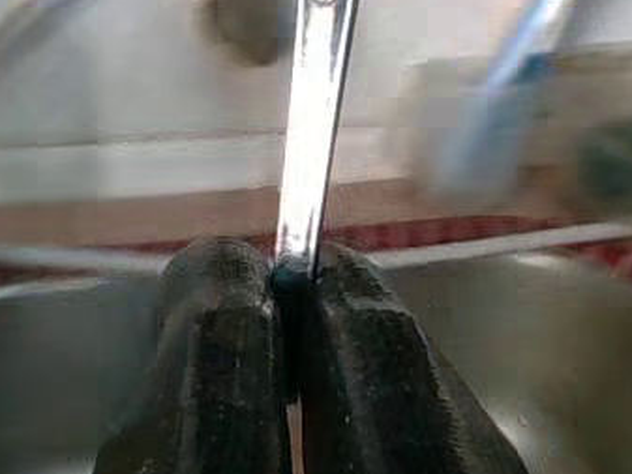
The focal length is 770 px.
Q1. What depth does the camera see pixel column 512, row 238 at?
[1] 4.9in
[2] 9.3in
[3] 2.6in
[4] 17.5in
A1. [4]

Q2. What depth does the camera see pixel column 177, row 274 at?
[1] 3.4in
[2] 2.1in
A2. [1]

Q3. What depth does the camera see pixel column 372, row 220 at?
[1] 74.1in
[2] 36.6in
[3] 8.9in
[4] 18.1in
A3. [4]

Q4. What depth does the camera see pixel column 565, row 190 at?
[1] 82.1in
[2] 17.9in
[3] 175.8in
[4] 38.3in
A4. [2]

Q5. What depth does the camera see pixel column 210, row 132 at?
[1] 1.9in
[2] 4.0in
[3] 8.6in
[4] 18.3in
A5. [4]

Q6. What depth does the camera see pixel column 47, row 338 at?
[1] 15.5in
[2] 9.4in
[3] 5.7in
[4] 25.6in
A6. [1]

